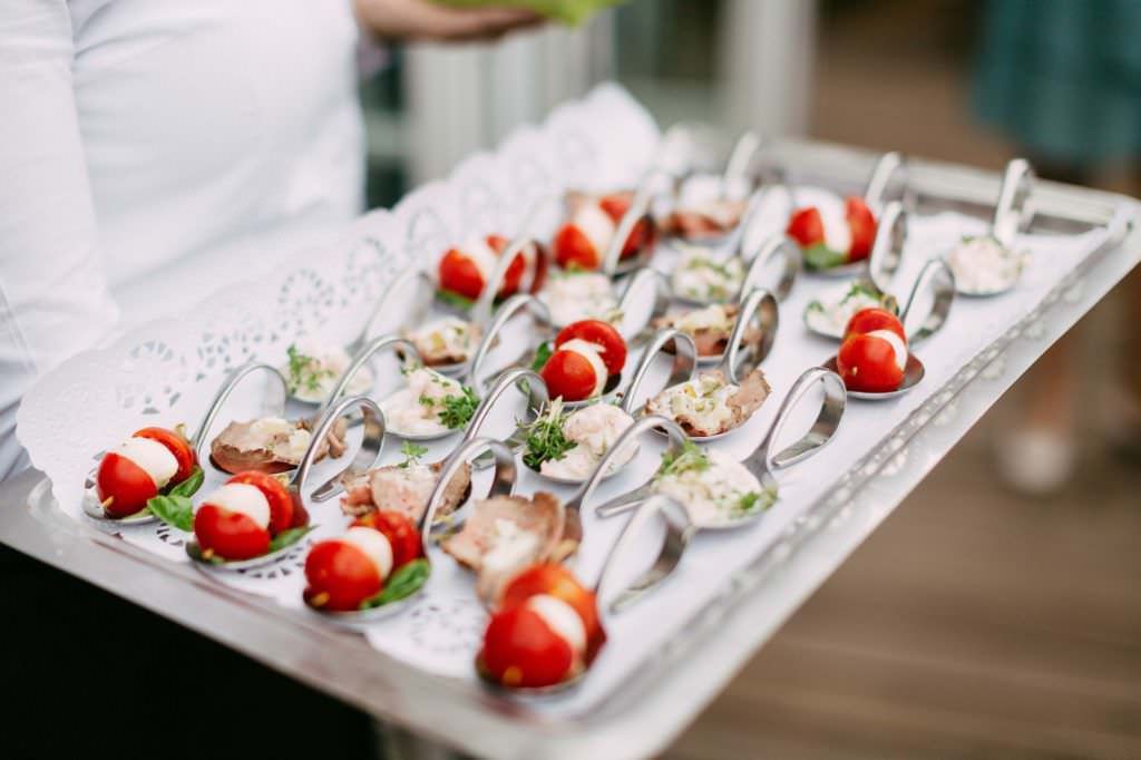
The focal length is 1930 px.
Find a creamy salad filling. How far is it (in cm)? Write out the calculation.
Position in the image: (711, 486)
Edge pixels: (660, 469), (769, 506)
Size in the image = √((769 - 660)² + (506 - 469)²) = 115 px
Actual size ≈ 4.4 cm
Distance from the camera = focal length × actual size / size in the image = 1930 × 4.4 / 115 = 73.8 cm
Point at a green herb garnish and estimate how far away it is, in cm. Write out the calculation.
Position in the image: (400, 584)
Edge pixels: (361, 609), (430, 565)
Size in the image = √((430 - 361)² + (609 - 565)²) = 82 px
Actual size ≈ 3.0 cm
Distance from the camera = focal length × actual size / size in the image = 1930 × 3.0 / 82 = 70.6 cm
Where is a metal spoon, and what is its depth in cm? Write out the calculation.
Position in the image: (428, 520)
Edge pixels: (352, 625), (501, 445)
Size in the image = √((501 - 352)² + (625 - 445)²) = 234 px
Actual size ≈ 8.8 cm
Distance from the camera = focal length × actual size / size in the image = 1930 × 8.8 / 234 = 72.6 cm
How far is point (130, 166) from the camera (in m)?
0.859
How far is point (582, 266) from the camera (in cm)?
98.6
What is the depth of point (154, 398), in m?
0.812
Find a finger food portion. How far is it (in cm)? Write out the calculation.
Position in the image: (271, 444)
Edge pixels: (210, 449), (343, 437)
Size in the image = √((343 - 210)² + (449 - 437)²) = 134 px
Actual size ≈ 5.5 cm
Distance from the camera = focal length × actual size / size in the image = 1930 × 5.5 / 134 = 79.2 cm
